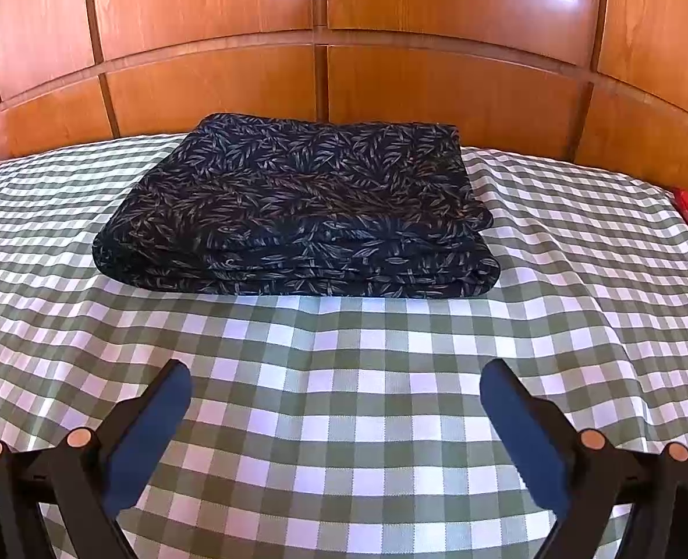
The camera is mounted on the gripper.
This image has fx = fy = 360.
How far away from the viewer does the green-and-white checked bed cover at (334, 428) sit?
Depth: 181 millimetres.
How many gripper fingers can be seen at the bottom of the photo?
There are two gripper fingers.
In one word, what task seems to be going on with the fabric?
Folding
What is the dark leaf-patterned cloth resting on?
A checked cloth
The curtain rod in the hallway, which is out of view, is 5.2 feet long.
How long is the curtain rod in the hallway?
The curtain rod in the hallway is 5.2 feet long.
